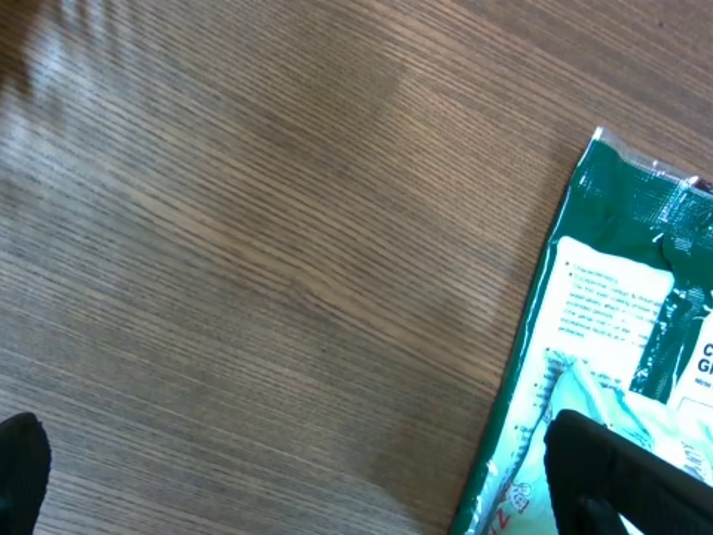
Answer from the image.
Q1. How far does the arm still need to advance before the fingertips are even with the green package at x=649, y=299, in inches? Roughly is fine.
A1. Looks like 4 in.

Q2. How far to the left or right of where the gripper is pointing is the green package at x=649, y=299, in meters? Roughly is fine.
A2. Roughly 0.15 m right.

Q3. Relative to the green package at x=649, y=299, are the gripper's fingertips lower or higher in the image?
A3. In the image, the gripper's fingertips appear lower than the green package at x=649, y=299.

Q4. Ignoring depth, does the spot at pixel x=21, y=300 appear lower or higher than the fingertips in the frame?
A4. The spot at pixel x=21, y=300 is higher in the frame.

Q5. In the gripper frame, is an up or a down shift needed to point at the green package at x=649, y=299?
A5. It's down.

